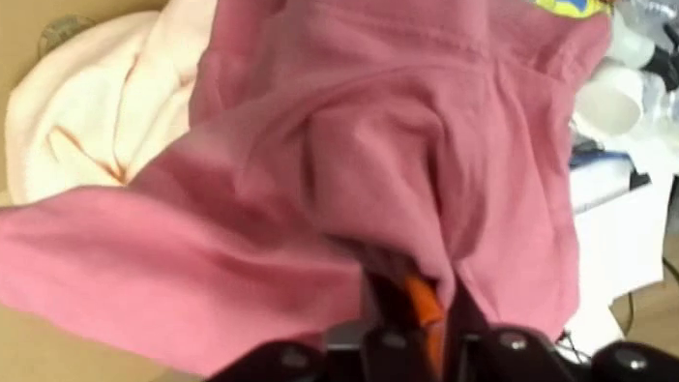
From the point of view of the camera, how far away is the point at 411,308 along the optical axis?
0.478ft

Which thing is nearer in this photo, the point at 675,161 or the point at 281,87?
the point at 281,87

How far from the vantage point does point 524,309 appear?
0.159 meters

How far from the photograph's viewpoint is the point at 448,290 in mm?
151

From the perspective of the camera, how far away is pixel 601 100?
2.967ft

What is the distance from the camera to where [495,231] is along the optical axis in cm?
15.1

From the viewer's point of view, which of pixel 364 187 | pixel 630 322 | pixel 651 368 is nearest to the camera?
pixel 651 368

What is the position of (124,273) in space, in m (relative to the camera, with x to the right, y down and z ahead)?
(-0.048, 0.018, 0.155)

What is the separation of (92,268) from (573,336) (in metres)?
1.094

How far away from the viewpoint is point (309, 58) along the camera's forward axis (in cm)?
16.9

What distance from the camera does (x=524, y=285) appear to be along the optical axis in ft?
0.517

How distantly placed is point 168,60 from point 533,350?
1.330 feet

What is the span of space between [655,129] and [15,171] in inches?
30.89

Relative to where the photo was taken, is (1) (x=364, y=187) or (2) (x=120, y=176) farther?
(2) (x=120, y=176)

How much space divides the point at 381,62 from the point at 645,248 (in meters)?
1.027

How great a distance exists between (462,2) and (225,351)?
0.098m

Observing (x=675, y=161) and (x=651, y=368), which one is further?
(x=675, y=161)

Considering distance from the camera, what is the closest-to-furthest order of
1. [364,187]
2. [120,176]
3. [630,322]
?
[364,187] < [120,176] < [630,322]

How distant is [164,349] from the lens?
0.519 ft

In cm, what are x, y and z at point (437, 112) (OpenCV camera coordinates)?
(2.1, -1.7, 15.6)

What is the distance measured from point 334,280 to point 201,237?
1.21 inches

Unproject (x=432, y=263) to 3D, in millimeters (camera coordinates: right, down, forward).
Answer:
(19, 15, 149)

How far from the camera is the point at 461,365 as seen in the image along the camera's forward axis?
13.6cm
